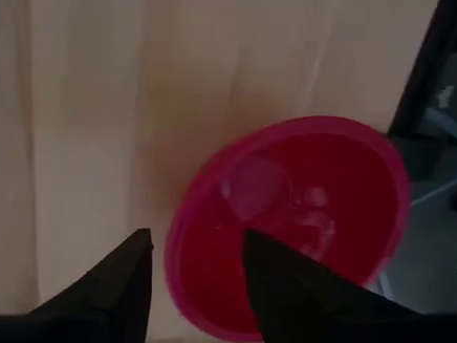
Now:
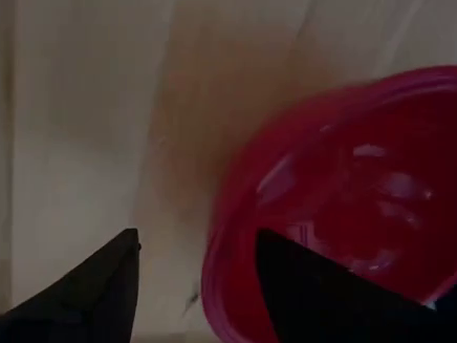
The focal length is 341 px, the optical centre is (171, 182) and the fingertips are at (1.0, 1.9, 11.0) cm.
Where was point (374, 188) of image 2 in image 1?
[299, 200]
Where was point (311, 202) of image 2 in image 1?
[253, 210]
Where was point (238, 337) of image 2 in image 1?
[212, 326]
